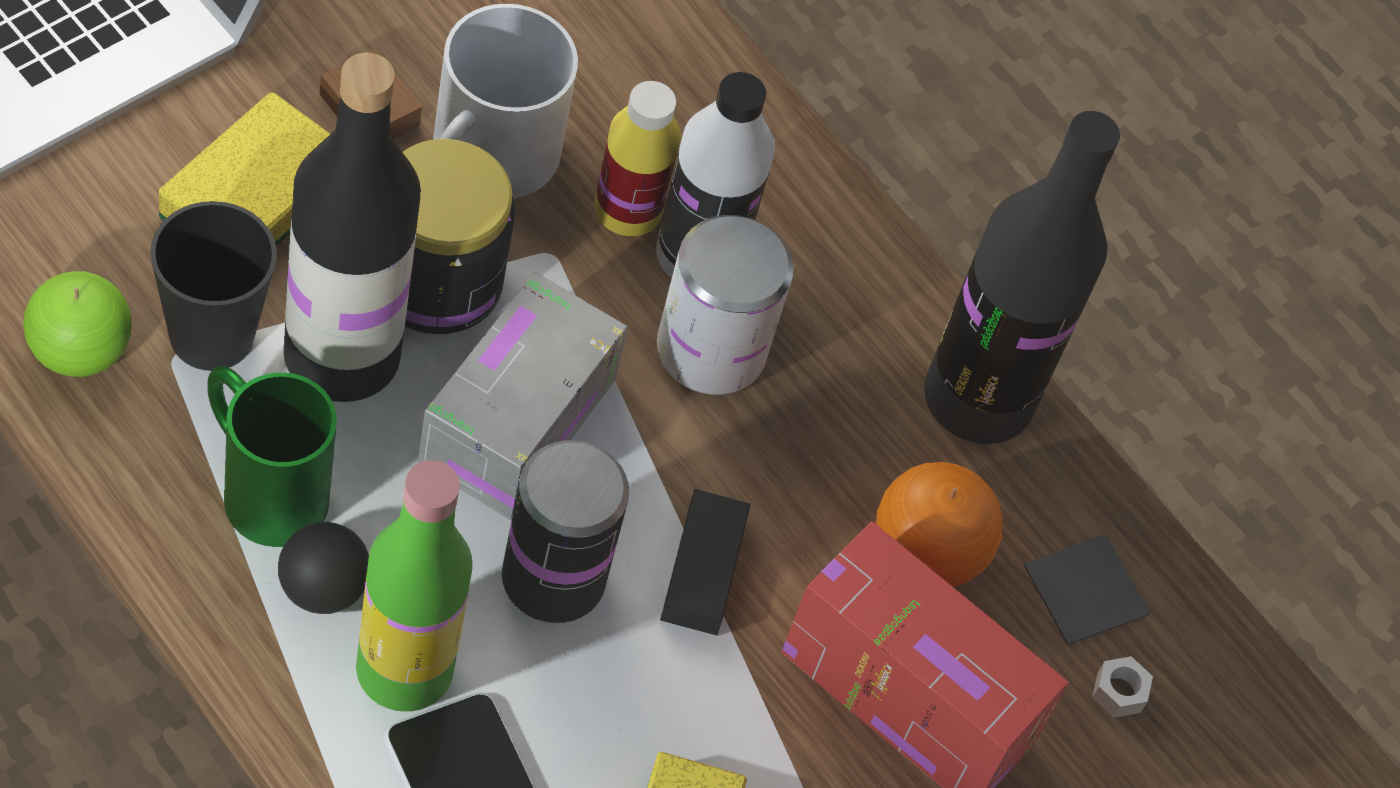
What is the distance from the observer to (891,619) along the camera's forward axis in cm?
185.1

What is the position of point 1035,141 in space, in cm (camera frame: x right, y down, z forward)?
(36.7, -27.6, 336.2)

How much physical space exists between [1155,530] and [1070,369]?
1.20 metres

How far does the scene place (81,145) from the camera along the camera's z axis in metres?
2.05

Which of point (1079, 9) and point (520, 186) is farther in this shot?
point (1079, 9)

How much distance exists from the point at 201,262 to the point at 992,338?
19.94 inches

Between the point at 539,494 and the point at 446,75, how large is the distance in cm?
33.2

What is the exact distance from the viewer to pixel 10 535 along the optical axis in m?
2.94

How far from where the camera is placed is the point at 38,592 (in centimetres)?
290.9

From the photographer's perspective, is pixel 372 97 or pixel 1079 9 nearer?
pixel 372 97

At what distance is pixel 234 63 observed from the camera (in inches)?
82.85

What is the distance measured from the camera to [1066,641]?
1.97 metres

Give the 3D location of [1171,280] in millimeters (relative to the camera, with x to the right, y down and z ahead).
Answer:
(505, -122, 3293)

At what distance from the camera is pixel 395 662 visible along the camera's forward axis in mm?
1819

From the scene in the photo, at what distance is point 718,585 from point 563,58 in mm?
378

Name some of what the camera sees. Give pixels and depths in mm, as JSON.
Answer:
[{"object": "tile", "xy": [1086, 589], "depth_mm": 1987}, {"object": "box", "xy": [522, 390], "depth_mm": 1924}]

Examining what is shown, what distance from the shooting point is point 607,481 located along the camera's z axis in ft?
6.03

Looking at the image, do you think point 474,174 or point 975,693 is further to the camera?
point 474,174
